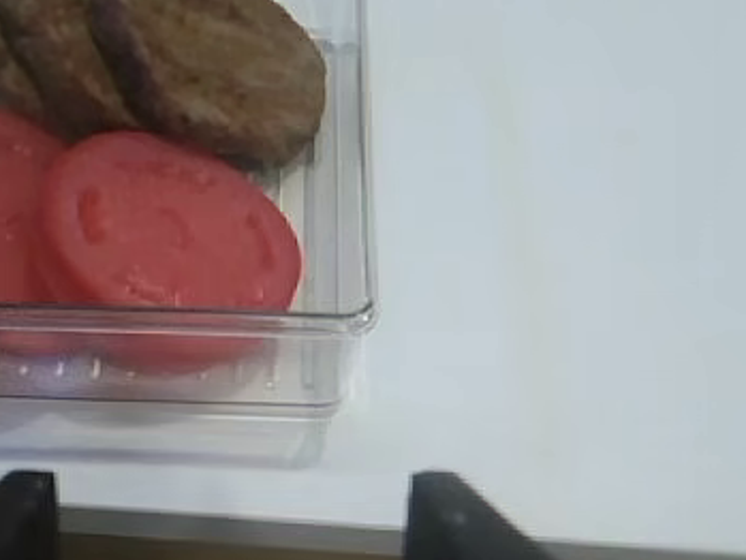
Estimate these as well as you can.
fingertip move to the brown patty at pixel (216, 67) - 4 millimetres to the left, 22 millimetres up, 257 millimetres forward.
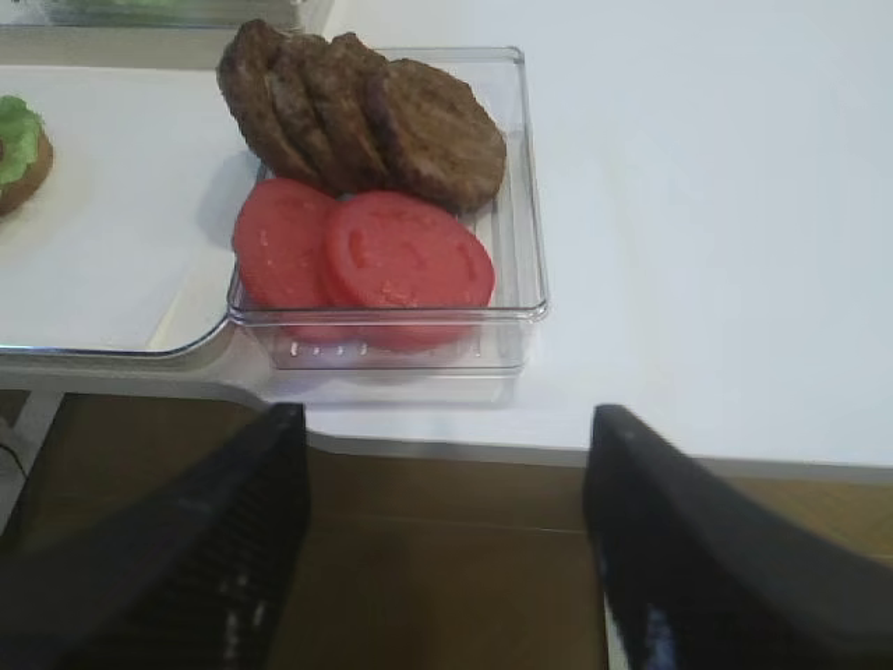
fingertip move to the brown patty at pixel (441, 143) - 3 millimetres to the left, 20 millimetres up, 261 millimetres forward.
